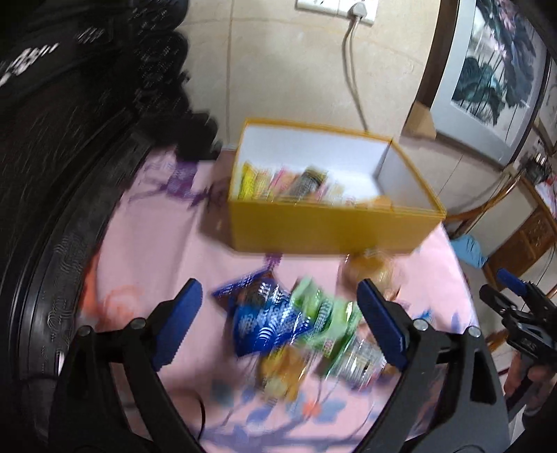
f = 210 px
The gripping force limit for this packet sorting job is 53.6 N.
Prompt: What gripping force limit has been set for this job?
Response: The gripping force limit is 53.6 N.

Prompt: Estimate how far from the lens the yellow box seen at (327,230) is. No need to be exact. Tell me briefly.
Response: The distance from the camera to the yellow box seen at (327,230) is 28 cm.

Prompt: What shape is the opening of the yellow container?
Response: The opening is rectangular.

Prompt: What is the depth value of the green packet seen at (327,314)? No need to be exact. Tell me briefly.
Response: Along the camera's viewing axis, the green packet seen at (327,314) is 25 cm out.

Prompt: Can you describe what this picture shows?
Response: Two black gripper fingers are over a table with a pink floral cloth, where several snack packets lie in front of an open yellow box that holds a few more items.

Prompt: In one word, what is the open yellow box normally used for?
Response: Storage

